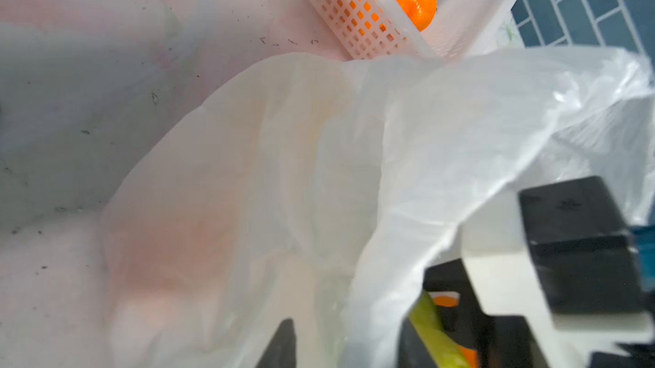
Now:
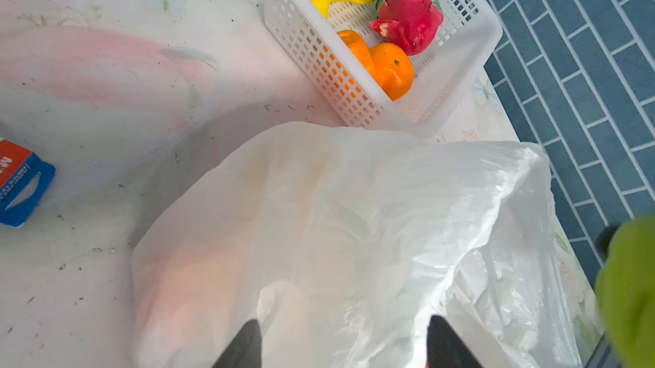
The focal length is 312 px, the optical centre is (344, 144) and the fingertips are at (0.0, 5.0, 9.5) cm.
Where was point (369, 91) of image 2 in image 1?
[390, 16]
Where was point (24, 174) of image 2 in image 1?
out of view
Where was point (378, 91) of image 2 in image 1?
[401, 16]
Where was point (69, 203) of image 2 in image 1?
[18, 152]
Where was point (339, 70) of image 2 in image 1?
out of view
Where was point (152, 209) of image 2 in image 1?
[125, 160]
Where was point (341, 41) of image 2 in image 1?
out of view
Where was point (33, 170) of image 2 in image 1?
out of view
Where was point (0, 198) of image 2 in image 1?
out of view
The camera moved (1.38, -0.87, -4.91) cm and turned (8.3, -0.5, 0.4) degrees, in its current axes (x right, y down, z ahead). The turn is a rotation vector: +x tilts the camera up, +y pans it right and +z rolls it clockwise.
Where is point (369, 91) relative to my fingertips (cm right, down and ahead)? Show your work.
Match in image 1: (390, 16)
Lens distortion: small, but non-square pixels can throw off triangulation
Estimated depth ≈ 29.6 cm
Right of the camera ≈ 2.3 cm
Down from the camera ≈ -4.8 cm
From the fingertips = (right, down, depth) − fingertips = (2.3, -4.8, 29.6) − (0.0, 5.0, 9.5) = (2.3, -9.8, 20.1) cm
Between the fingers? no
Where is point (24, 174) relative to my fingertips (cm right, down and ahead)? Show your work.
Match in image 1: out of view, so can't triangulate
Estimated depth ≈ 22.1 cm
Right of the camera ≈ -22.8 cm
Down from the camera ≈ 1.9 cm
From the fingertips = (right, down, depth) − fingertips = (-22.8, 1.9, 22.1) − (0.0, 5.0, 9.5) = (-22.8, -3.1, 12.6) cm
Between the fingers? no
